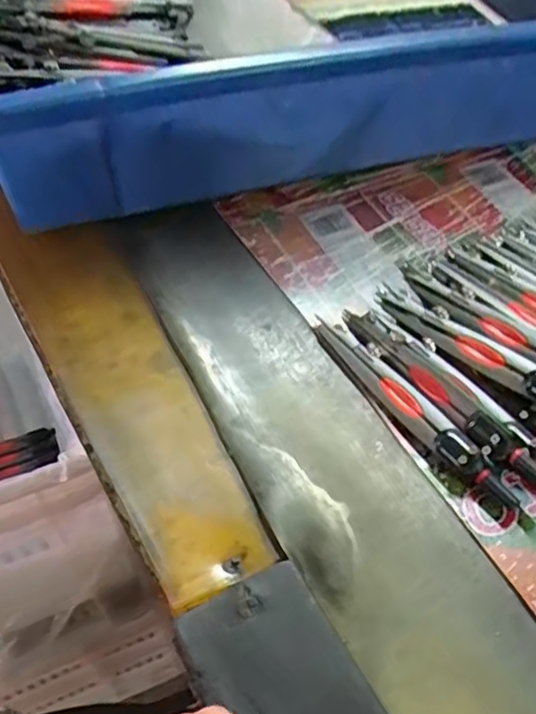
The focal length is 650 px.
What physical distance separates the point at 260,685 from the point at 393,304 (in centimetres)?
19.5

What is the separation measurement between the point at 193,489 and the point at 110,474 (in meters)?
0.03

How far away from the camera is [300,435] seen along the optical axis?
0.28 meters

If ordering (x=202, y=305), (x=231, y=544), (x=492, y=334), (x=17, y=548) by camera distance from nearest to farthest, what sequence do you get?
(x=231, y=544) < (x=492, y=334) < (x=202, y=305) < (x=17, y=548)

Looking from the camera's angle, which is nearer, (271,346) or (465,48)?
(271,346)

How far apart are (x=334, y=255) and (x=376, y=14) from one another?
0.919 ft

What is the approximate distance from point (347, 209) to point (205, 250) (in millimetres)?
89

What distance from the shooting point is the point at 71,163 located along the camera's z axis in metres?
0.34

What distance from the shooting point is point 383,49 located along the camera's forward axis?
347mm

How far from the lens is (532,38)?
37.9 centimetres

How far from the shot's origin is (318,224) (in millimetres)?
377

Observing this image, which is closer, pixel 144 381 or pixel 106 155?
pixel 144 381

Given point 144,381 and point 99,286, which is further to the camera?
point 99,286

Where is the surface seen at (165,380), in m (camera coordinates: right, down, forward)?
(-0.046, 0.012, 0.301)

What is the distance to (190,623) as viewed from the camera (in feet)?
0.71

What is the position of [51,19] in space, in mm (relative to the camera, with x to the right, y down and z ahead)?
(-117, -182, 403)

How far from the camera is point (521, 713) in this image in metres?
0.20

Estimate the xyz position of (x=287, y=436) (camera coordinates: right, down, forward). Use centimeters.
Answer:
(0.8, 3.5, 27.6)

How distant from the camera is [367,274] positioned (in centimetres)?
35.2

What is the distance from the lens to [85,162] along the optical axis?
0.34 m

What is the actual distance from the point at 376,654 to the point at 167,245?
232mm

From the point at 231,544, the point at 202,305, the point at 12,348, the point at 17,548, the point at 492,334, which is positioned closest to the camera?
the point at 231,544
